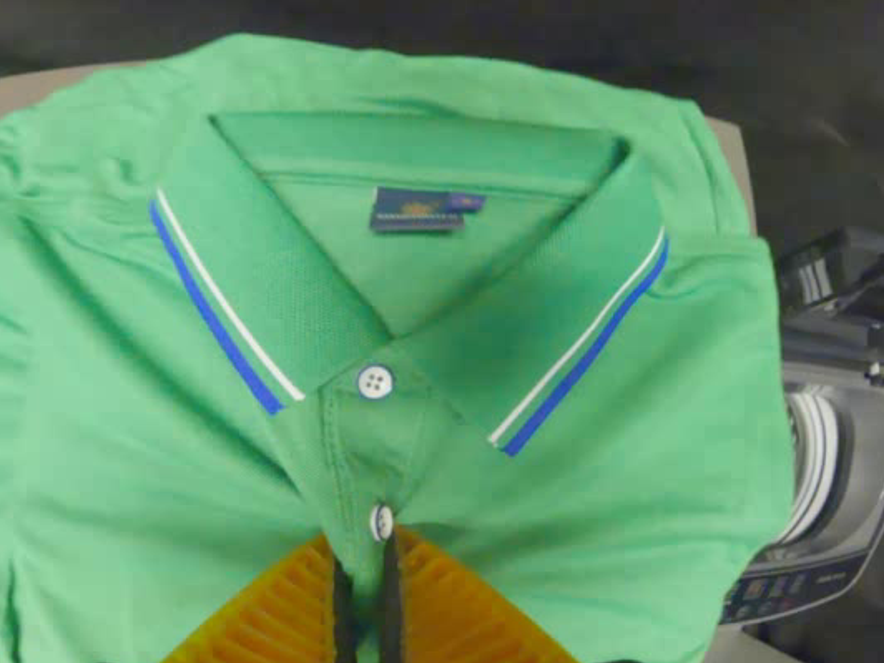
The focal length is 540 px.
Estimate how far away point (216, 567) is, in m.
0.136
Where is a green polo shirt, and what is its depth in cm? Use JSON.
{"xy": [93, 419], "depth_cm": 15.1}
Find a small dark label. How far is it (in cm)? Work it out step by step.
Pixel: (426, 208)
Opposite edges: (372, 209), (468, 215)
Span in pixels = √((468 - 372)² + (215 - 209)²) = 96 px
Actual span ≈ 2.9 cm
Distance from the camera = focal length × actual span / span in pixels = 540 × 2.9 / 96 = 16.3 cm
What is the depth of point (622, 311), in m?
0.150
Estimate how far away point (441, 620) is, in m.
0.095
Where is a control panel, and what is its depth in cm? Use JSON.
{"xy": [783, 589], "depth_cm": 35.7}
